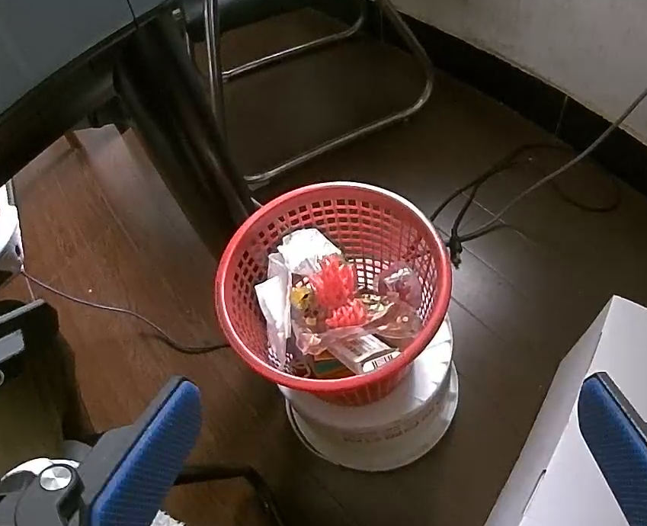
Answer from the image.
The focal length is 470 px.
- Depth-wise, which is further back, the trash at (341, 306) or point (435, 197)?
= point (435, 197)
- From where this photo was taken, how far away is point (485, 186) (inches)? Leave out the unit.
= 37.9
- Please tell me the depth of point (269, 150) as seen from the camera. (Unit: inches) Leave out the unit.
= 43.8
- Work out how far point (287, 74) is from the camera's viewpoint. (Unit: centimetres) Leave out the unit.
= 126.2
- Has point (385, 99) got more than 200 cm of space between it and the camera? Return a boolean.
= False
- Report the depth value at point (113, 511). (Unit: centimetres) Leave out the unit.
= 7.2
